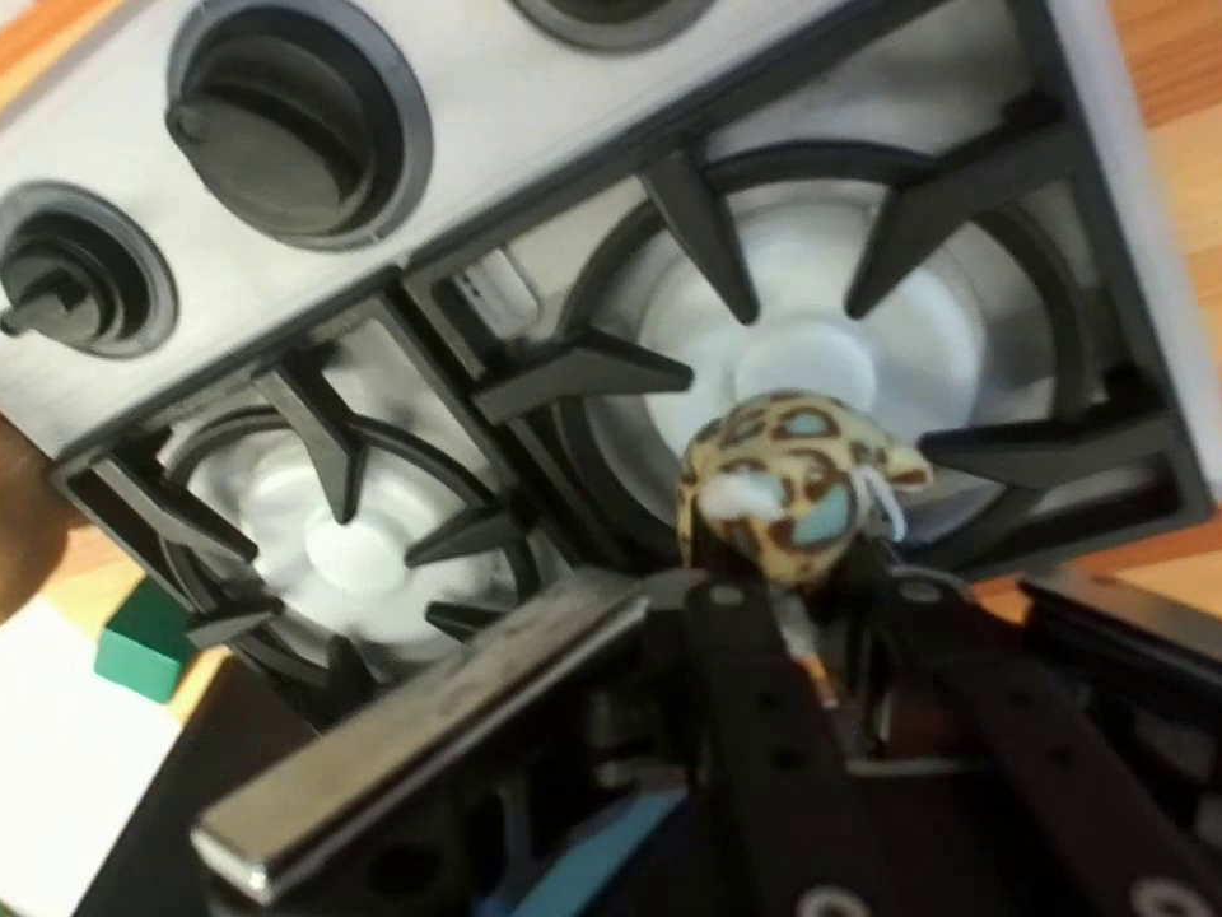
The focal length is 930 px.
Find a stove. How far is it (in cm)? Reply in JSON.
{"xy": [364, 263], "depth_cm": 21.6}
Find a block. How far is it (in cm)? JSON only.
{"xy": [144, 651], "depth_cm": 29.9}
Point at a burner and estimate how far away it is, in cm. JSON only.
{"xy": [947, 361], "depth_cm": 19.7}
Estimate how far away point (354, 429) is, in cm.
23.0
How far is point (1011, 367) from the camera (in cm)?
19.7
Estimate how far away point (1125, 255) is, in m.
0.177
